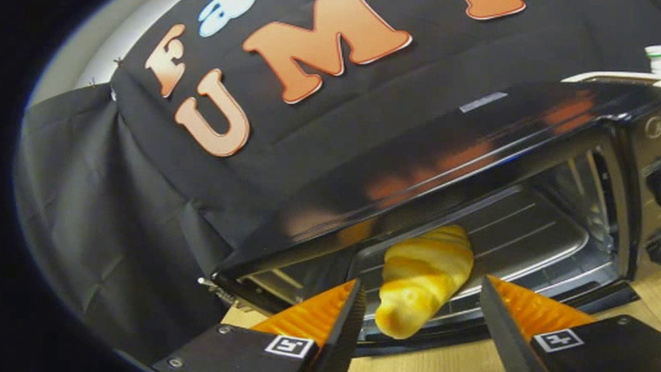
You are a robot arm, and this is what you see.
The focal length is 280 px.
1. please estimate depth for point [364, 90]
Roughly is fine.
about 68 cm
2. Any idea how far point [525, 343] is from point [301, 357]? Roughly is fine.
about 7 cm
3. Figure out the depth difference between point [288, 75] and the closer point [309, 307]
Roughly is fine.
about 60 cm
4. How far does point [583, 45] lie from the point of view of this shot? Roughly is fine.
about 40 cm
